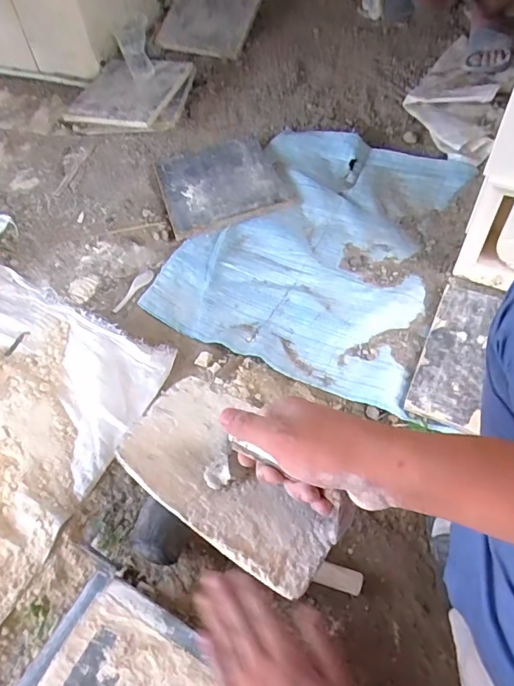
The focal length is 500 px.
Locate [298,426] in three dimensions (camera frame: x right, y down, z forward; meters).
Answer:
(0.029, 0.058, 0.346)

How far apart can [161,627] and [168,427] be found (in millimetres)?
209

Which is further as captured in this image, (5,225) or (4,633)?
(5,225)

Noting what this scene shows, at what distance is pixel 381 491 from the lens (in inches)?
13.28

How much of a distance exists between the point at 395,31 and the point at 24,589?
1377 mm

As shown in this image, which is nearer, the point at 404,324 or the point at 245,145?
the point at 404,324

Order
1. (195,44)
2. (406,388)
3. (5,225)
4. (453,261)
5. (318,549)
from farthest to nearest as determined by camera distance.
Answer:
(195,44)
(5,225)
(453,261)
(406,388)
(318,549)

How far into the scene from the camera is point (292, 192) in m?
0.993

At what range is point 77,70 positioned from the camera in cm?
128.9

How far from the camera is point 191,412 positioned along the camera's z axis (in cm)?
51.5

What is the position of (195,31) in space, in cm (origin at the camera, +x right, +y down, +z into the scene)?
(-15.7, -79.7, 127.6)

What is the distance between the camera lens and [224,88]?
1.216 m

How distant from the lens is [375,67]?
117.8cm

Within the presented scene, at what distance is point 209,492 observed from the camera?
1.450 feet

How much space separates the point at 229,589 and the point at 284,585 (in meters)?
0.128

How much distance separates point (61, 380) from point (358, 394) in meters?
0.479

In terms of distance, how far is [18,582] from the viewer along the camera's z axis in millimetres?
656

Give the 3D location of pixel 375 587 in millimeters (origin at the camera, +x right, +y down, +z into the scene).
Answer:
(151, 311, 634)

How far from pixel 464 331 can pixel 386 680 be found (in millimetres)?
496

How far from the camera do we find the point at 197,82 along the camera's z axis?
1219 mm

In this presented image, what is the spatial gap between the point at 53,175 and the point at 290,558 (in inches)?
40.22

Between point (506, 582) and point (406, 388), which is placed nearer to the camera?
point (506, 582)

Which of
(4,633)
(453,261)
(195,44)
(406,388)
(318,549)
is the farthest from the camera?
(195,44)
